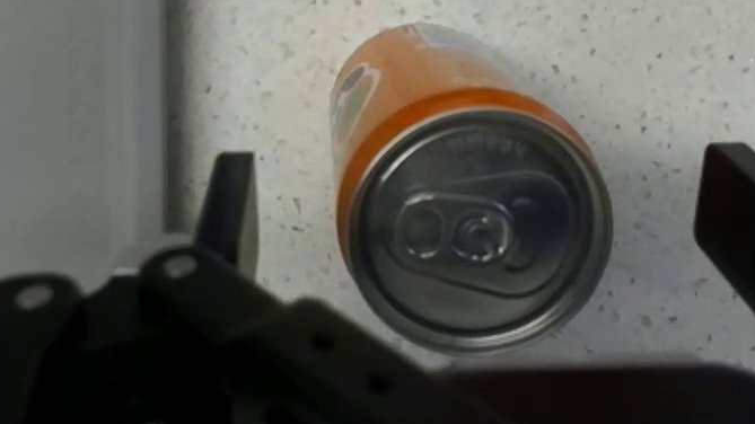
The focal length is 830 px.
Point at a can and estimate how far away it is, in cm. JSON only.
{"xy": [474, 205], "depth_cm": 17.1}
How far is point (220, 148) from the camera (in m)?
0.271
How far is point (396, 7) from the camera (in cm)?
26.2
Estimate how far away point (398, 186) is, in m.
0.169
